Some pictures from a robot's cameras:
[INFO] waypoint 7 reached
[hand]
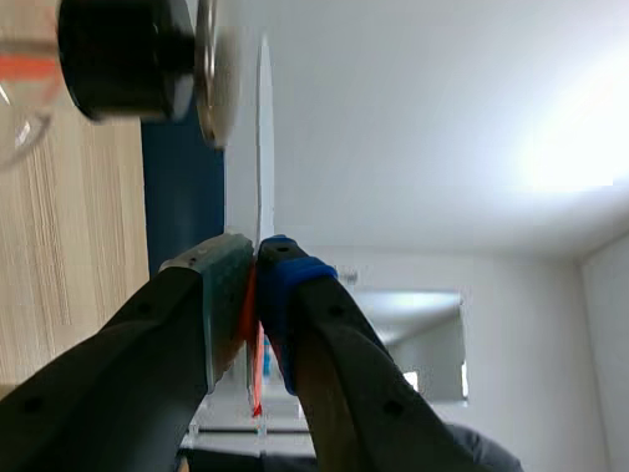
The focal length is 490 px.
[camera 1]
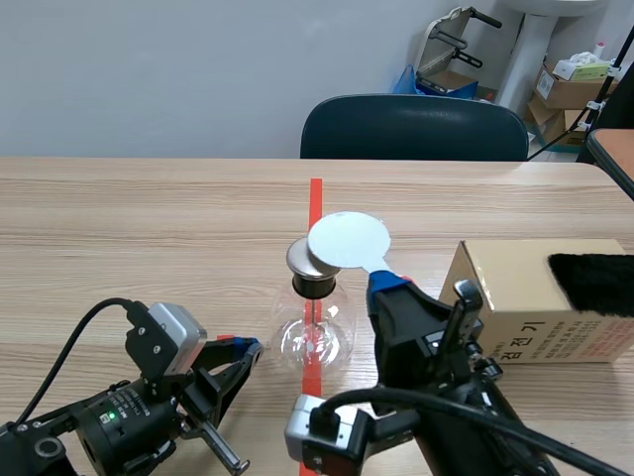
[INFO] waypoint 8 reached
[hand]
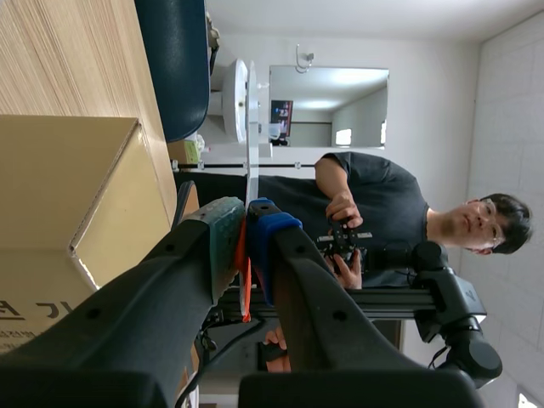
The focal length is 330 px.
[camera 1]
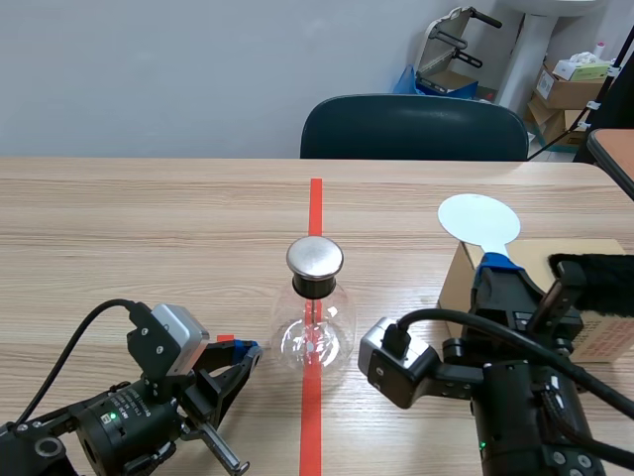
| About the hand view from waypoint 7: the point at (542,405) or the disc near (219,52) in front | The disc near (219,52) |
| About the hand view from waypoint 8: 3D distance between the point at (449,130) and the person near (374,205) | 1815mm |
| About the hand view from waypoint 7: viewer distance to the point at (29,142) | 302mm |
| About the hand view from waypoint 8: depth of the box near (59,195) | 147mm |
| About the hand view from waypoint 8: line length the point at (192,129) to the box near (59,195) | 486mm |
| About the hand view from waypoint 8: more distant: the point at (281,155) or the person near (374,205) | The point at (281,155) |
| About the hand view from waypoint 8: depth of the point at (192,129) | 611mm |
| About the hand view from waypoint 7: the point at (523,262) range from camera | 2742mm |
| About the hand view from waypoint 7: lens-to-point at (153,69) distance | 121mm |
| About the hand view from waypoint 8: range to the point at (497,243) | 1026mm |
